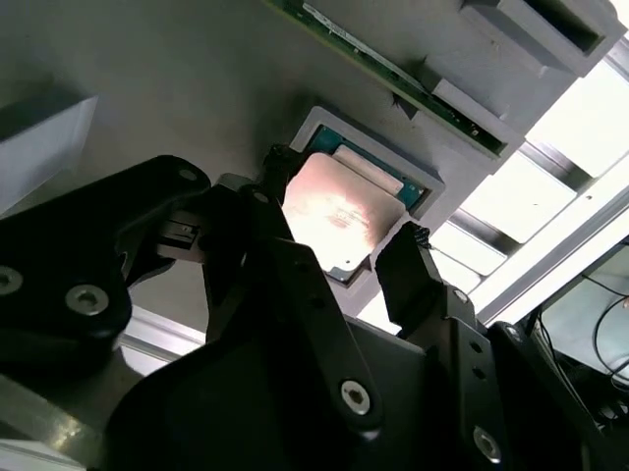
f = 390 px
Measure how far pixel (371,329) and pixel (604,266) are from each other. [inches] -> 49.7 in
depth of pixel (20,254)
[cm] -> 6.4 cm
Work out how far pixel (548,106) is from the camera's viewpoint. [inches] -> 5.5 in
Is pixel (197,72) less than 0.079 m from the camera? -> no
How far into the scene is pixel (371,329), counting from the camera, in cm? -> 8.8 cm
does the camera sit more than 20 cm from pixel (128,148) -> no
